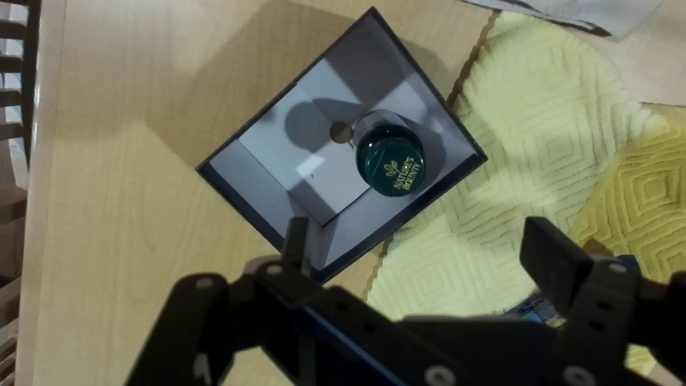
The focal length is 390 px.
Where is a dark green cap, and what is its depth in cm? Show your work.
Location: (392, 165)
Opposite edges: (360, 166), (424, 166)
Size in the image = 424 − 360 = 64 px
Real size ≈ 4.3 cm
Distance = focal length × real size / size in the image = 390 × 4.3 / 64 = 26.2 cm
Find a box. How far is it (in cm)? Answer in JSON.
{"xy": [280, 170], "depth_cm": 36.5}
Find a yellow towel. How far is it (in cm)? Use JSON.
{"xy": [551, 114], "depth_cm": 35.2}
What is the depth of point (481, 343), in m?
0.090
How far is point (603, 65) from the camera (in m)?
0.326
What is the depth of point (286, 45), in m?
0.334
